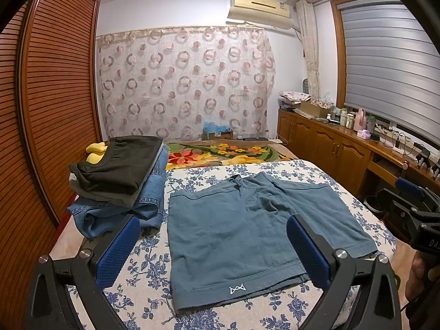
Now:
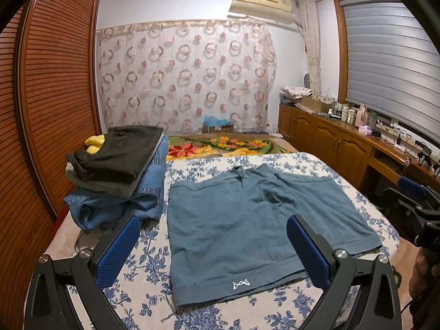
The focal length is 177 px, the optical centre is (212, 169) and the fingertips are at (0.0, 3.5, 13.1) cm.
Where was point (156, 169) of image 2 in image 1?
[157, 179]
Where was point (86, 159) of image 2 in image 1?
[88, 170]
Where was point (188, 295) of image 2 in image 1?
[188, 299]
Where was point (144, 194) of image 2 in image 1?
[145, 203]
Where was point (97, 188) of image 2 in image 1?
[100, 199]
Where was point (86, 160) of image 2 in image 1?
[89, 172]
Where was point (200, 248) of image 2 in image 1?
[199, 255]
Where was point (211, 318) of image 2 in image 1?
[209, 321]
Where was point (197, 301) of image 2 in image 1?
[196, 305]
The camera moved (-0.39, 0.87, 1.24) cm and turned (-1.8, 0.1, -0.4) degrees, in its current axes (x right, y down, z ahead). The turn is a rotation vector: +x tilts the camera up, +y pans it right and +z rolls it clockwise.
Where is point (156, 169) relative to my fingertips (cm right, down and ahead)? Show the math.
Match in image 1: (157, 179)
Lens distortion: small
Without the rotation = (157, 179) rotated by (1.8, -0.1, 0.4) degrees = (157, 173)
Disparity in y = 173 - 169 = 4 px, too small to triangulate
Depth by eye ≈ 30.8 cm
Right of the camera ≈ -10.1 cm
Down from the camera ≈ 0.0 cm
From the fingertips = (right, down, depth) - fingertips = (-10.1, 0.0, 30.8) - (0.0, 3.5, 13.1) = (-10.1, -3.5, 17.7) cm
Between the fingers? no
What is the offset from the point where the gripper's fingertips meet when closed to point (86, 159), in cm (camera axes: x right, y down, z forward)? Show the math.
Match in image 1: (88, 170)
Lens distortion: too large to triangulate
Depth by eye ≈ 23.9 cm
Right of the camera ≈ -21.1 cm
Down from the camera ≈ -1.7 cm
From the fingertips = (right, down, depth) - fingertips = (-21.1, -1.7, 23.9) - (0.0, 3.5, 13.1) = (-21.1, -5.2, 10.8) cm
Between the fingers? no
